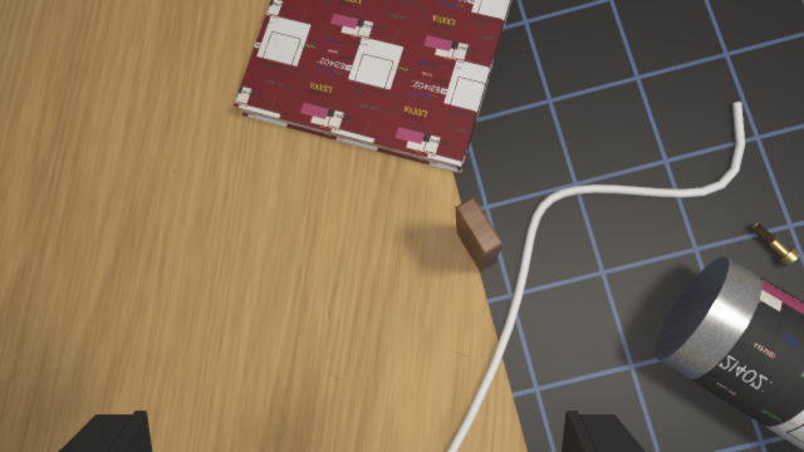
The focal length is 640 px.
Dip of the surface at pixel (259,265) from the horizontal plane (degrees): 0
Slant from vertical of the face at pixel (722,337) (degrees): 70
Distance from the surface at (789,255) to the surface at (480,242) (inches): 6.2
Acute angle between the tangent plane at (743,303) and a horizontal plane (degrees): 15
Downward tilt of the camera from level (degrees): 78
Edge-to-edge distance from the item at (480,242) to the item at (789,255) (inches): 4.9
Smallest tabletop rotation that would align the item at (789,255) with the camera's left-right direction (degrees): 48
